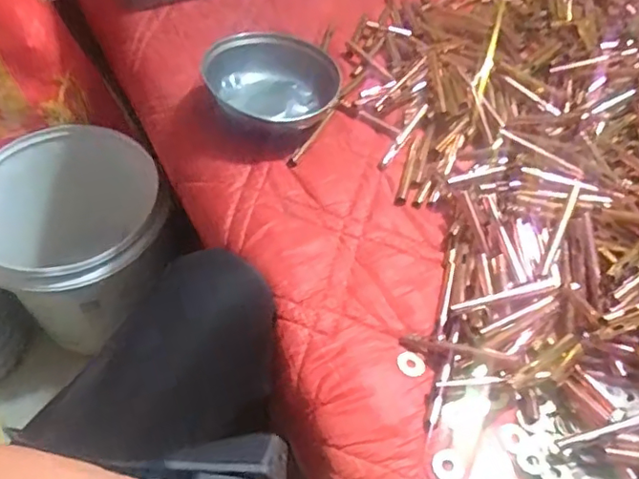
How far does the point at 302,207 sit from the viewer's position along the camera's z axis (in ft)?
1.765

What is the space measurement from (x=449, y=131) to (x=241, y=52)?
9.53 inches

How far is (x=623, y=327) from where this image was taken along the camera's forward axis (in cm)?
42.9

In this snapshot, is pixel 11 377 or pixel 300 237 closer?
pixel 300 237

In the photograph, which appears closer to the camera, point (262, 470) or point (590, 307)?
point (262, 470)

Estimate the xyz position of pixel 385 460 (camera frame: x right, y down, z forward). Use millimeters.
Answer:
(47, 159, 406)

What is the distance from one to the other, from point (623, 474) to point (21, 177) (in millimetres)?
867

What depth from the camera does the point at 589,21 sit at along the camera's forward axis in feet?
2.341

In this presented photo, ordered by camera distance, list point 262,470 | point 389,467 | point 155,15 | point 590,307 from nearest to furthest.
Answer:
point 262,470 < point 389,467 < point 590,307 < point 155,15

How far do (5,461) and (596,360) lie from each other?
0.435 meters

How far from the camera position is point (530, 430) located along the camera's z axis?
16.74 inches

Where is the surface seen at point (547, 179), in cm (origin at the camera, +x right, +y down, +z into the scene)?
(20.9, -5.5, 52.9)

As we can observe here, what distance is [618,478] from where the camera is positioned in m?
0.392

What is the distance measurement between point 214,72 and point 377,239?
0.263 metres

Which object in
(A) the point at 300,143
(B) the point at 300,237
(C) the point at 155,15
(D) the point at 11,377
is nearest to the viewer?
(B) the point at 300,237

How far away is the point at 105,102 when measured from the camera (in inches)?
34.84

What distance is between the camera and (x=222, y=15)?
73.4 centimetres

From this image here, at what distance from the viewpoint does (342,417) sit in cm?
42.1

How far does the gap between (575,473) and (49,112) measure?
819 millimetres

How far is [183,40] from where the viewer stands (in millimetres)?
717

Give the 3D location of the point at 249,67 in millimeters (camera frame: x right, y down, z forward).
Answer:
(-78, -191, 633)

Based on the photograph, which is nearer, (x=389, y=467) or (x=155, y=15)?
(x=389, y=467)

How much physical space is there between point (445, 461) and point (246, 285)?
0.202 meters
